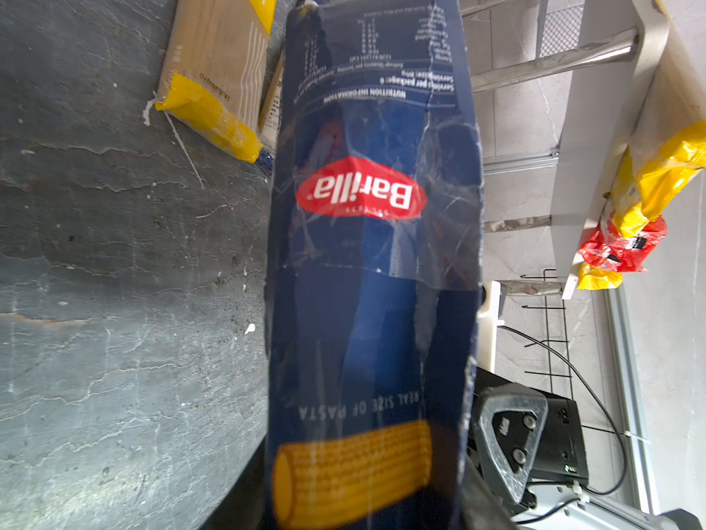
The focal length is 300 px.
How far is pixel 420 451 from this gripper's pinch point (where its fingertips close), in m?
0.039

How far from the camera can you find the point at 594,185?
1.189 feet

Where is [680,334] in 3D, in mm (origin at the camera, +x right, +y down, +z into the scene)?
(717, 141, 636)

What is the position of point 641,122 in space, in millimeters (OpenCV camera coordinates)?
(263, -121, 257)

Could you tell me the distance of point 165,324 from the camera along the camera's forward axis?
0.723 ft

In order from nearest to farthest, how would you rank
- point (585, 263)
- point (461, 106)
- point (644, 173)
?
point (461, 106), point (644, 173), point (585, 263)

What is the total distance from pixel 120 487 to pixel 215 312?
0.115 metres

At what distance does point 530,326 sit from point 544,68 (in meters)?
0.656

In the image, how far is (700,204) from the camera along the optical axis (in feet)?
2.193

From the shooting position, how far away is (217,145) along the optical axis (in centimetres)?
24.6

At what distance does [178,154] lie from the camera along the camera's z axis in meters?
0.228

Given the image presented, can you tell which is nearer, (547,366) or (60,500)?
(60,500)

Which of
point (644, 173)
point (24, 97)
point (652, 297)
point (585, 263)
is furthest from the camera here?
point (652, 297)

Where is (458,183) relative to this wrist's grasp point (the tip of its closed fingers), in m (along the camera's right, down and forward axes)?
(0.023, -0.065, -0.027)

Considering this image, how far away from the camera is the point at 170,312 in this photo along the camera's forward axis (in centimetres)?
22.4

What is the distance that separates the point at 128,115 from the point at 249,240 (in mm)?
128

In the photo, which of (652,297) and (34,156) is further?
(652,297)

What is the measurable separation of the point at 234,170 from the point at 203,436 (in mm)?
213

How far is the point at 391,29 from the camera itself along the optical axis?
7.8 cm

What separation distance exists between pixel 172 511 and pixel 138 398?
0.289ft

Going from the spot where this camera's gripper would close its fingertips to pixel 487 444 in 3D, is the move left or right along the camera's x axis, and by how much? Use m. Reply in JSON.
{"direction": "right", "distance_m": 0.077}

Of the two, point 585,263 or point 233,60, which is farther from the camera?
point 585,263

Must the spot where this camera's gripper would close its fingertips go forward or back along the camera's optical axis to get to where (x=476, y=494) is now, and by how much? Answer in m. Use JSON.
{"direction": "back", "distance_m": 0.038}

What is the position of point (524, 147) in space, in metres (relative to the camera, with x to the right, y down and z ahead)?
(0.492, -0.317, 0.825)

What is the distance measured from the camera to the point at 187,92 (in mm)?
202

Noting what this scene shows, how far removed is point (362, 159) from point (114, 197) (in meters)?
0.200

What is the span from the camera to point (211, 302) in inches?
10.03
